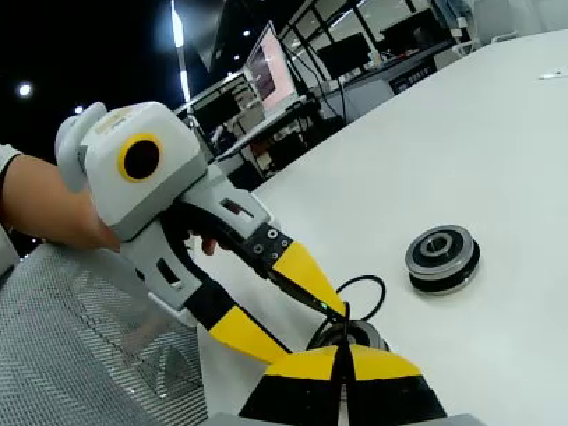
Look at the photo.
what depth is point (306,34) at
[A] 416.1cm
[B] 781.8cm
A
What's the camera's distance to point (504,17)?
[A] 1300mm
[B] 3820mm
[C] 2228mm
A
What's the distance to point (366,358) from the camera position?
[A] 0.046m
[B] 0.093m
B
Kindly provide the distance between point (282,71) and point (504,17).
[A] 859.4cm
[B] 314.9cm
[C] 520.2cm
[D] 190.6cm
D
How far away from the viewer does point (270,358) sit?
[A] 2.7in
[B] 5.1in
B
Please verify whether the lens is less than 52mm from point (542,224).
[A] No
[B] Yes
A
